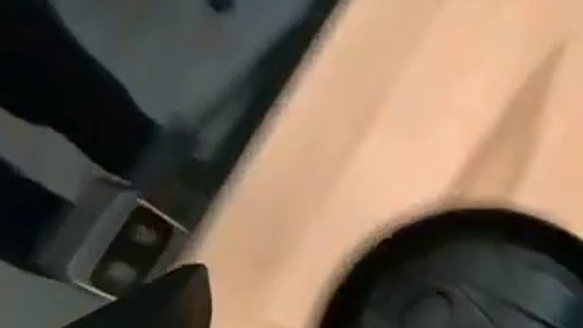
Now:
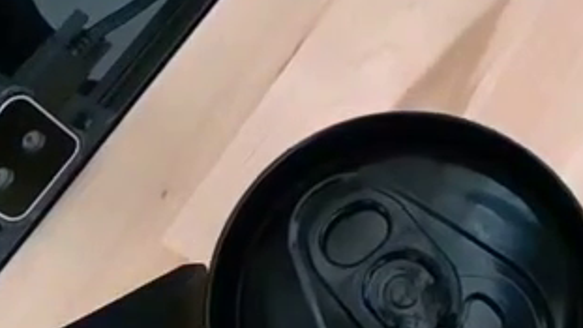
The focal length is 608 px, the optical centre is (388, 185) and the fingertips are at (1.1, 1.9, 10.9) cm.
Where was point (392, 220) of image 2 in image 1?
[455, 304]
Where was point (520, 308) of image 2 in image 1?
out of view
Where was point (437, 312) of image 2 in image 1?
out of view
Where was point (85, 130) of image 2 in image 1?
[188, 218]
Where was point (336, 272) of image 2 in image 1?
out of view
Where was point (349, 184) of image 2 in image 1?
[419, 269]
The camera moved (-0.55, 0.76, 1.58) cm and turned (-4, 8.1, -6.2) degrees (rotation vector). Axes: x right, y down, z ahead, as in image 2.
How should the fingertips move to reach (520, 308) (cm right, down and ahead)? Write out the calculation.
Same point in image 1: out of view, so can't triangulate
Estimated depth ≈ 9.6 cm
Right of the camera = (x - centre x) · depth / focal length = (520 - 388) · 9.6 / 608 = 2.1 cm
Down from the camera = (y - centre y) · depth / focal length = (308 - 185) · 9.6 / 608 = 1.9 cm
Offset = (right, down, depth) - fingertips = (2.1, 1.9, 9.6) - (1.1, 1.9, 10.9) = (1.0, 0.0, -1.3) cm
If I closed now, would that point be between the fingertips? yes
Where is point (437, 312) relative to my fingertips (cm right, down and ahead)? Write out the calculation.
Same point in image 1: out of view, so can't triangulate
Estimated depth ≈ 9.5 cm
Right of the camera = (x - centre x) · depth / focal length = (437 - 388) · 9.5 / 608 = 0.8 cm
Down from the camera = (y - centre y) · depth / focal length = (312 - 185) · 9.5 / 608 = 2.0 cm
Offset = (right, down, depth) - fingertips = (0.8, 2.0, 9.5) - (1.1, 1.9, 10.9) = (-0.3, 0.1, -1.4) cm
If I closed now, would that point be between the fingertips? yes
